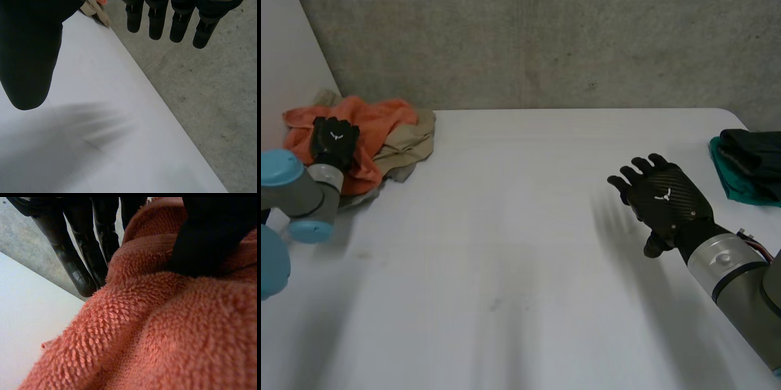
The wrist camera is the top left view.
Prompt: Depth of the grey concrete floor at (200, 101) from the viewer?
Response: Roughly 63 cm.

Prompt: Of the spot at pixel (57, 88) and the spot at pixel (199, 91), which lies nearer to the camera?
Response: The spot at pixel (57, 88).

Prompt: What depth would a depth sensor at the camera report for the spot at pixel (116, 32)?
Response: Roughly 82 cm.

